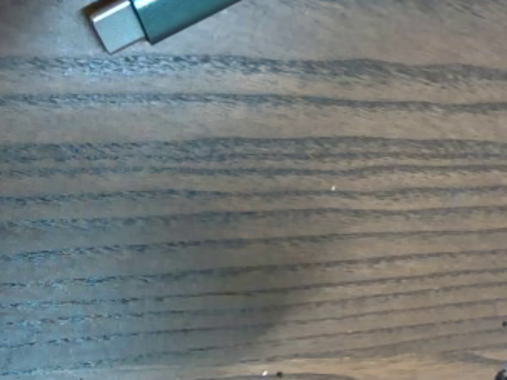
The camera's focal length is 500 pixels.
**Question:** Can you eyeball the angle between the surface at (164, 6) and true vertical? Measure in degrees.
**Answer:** 74°.

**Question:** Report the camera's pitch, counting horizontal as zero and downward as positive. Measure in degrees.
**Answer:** 57°.

